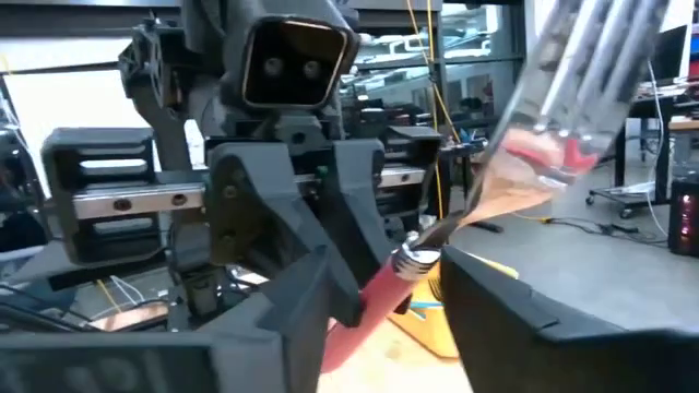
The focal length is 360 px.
distance camera to the spot at (613, 300): 1.97 m
estimated depth of the spot at (638, 276): 2.17 m
front-most of the spot at (588, 253), the spot at (20, 229): The spot at (588, 253)
depth of the spot at (611, 229): 2.88 m
